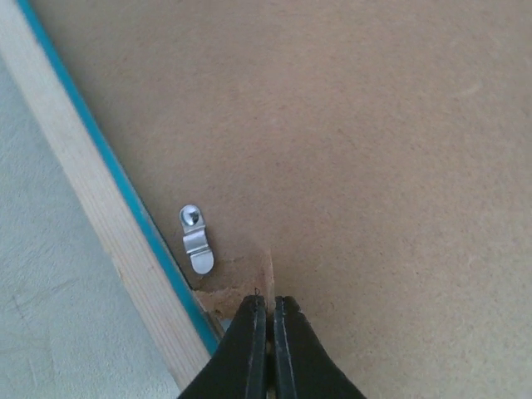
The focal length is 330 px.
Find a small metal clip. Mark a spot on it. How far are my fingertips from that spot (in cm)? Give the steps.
Where the fingertips would meet: at (271, 315), depth ≈ 9.5 cm
Small metal clip: at (194, 238), depth ≈ 10.8 cm
Ahead = object depth - fingertip depth = 10.8 - 9.5 = 1.3 cm
Right of the fingertips ≈ -2.5 cm
Down from the fingertips ≈ -2.1 cm
Straight-line distance = sqrt(ahead^2 + right^2 + down^2) = sqrt(1.3^2 + (-2.5)^2 + (-2.1)^2) = 3.5 cm
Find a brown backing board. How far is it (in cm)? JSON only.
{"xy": [346, 139], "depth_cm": 11.3}
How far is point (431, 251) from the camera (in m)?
0.104
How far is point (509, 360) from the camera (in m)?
0.102
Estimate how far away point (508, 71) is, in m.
0.107
